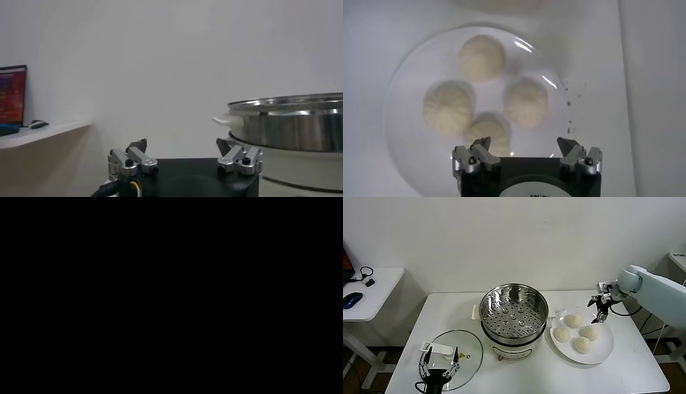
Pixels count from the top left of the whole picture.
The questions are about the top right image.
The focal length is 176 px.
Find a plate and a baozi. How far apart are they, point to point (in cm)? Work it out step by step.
Plate: pixel (410, 142), depth ≈ 28.9 cm
Baozi: pixel (526, 103), depth ≈ 34.2 cm
Difference across the image ≈ 20.6 cm
Depth difference = 34.2 - 28.9 = 5.3 cm
Straight-line distance = √(difference across the image² + depth difference²) = √(20.6² + 5.3²) = 21.3 cm
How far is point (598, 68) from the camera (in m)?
0.38
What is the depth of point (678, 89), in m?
0.31
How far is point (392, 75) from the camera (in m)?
0.30
